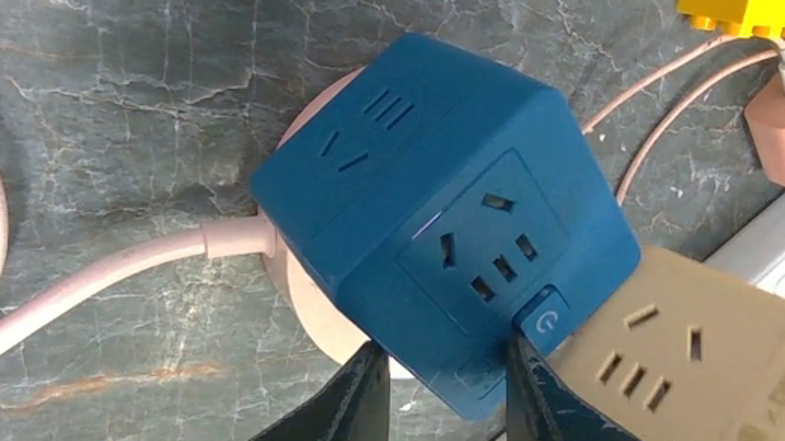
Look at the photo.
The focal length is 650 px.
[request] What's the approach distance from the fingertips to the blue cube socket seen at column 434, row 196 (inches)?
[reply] 0.3 inches
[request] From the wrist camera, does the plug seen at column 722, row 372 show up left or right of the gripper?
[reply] right
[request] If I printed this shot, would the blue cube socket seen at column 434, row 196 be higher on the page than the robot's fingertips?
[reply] yes
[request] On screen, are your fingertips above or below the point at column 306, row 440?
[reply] above
